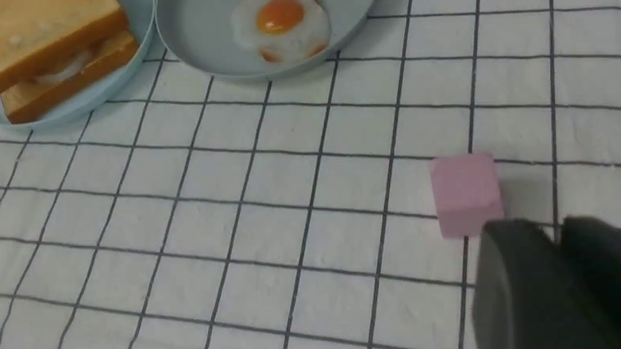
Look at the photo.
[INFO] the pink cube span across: 3.5 centimeters.
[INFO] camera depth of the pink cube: 39.2 centimeters.
